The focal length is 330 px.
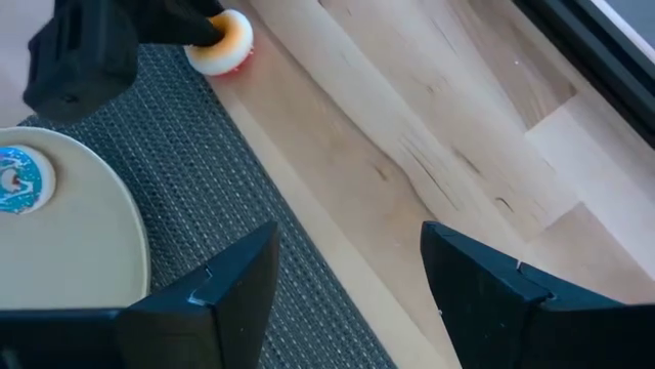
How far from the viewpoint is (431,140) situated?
0.734 ft

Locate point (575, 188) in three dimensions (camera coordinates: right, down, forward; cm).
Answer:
(16.0, 0.2, 21.1)

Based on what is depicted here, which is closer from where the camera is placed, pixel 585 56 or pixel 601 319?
pixel 601 319

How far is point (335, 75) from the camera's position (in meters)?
0.234

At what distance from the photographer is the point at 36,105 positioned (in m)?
0.139

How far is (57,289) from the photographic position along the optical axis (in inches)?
9.51

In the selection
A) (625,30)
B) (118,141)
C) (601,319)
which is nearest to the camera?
(601,319)

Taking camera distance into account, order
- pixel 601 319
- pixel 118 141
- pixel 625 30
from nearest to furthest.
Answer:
pixel 601 319 → pixel 625 30 → pixel 118 141

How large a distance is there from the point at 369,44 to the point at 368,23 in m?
0.016

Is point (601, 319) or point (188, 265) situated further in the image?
point (188, 265)

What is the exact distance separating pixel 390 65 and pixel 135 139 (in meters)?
0.194

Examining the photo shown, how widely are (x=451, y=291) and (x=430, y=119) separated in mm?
160

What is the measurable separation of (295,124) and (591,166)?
19.5 cm

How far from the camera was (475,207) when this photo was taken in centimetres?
21.8

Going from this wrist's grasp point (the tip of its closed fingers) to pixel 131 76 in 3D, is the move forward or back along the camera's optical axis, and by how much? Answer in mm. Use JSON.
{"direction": "forward", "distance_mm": 27}

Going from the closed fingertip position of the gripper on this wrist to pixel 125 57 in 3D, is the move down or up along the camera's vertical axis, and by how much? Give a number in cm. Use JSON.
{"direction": "up", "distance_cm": 7.0}

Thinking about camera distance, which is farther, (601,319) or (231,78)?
(231,78)

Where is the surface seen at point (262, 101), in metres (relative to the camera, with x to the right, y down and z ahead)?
(-0.046, -0.059, 0.239)

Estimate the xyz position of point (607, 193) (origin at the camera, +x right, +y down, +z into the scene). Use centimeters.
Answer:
(17.8, 0.5, 20.9)

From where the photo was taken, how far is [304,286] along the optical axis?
0.228m

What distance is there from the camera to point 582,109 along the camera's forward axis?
21.3 centimetres

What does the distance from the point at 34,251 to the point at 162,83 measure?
0.512ft

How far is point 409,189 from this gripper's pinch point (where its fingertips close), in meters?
0.124

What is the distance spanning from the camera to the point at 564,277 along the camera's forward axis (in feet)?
0.686

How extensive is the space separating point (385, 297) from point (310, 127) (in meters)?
0.126

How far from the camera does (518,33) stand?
22.1 centimetres

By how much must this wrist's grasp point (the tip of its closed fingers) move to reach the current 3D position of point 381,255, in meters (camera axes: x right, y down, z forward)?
(0.026, 0.029, 0.114)
